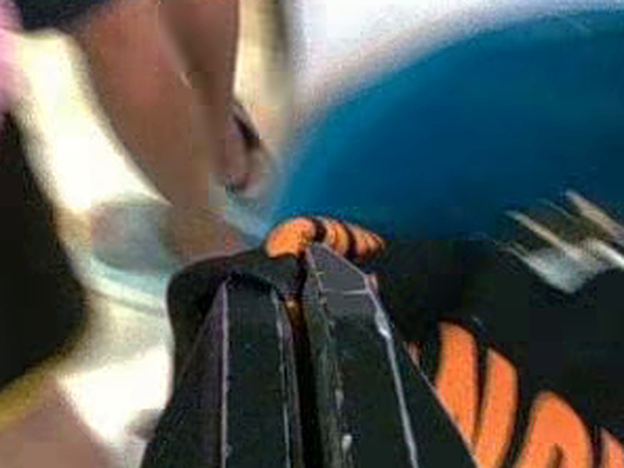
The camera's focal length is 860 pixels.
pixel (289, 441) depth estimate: 7.4 cm
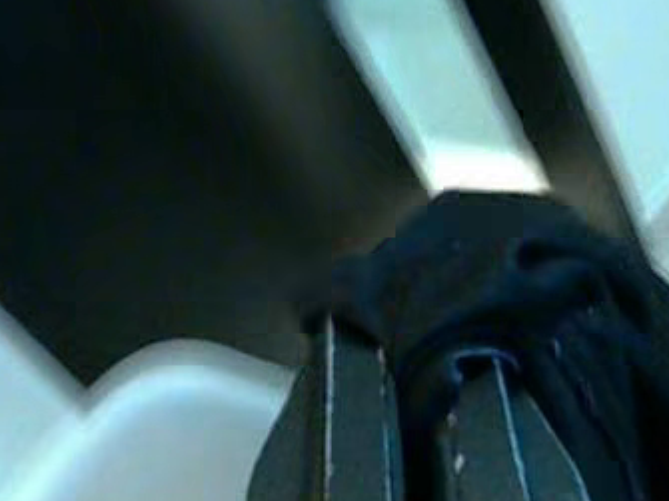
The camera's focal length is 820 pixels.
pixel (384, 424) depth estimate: 7.7 cm
